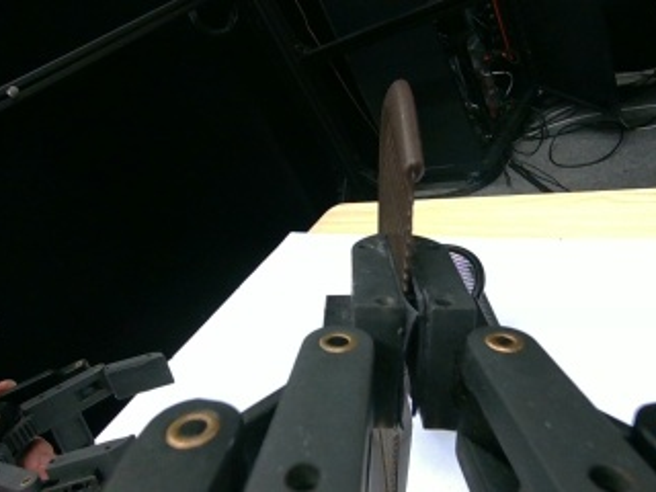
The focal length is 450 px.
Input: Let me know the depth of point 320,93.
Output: Looks like 1.47 m.
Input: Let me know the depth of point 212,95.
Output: Looks like 1.38 m.
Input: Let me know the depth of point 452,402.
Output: Looks like 0.08 m.
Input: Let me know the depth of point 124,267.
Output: Looks like 1.22 m.
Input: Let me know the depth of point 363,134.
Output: Looks like 1.61 m.
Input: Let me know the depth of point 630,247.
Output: Looks like 0.34 m.
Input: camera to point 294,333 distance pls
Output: 0.48 m, roughly.
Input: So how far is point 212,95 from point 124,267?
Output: 0.57 m
